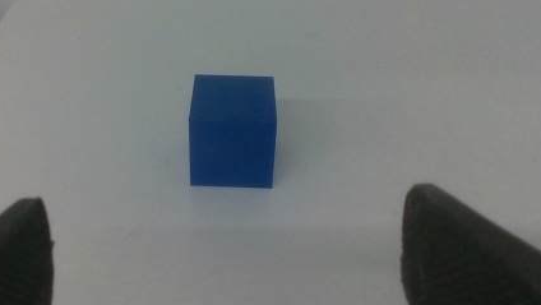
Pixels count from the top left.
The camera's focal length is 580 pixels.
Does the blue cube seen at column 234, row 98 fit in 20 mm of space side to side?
no
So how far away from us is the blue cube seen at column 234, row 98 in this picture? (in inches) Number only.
13.4
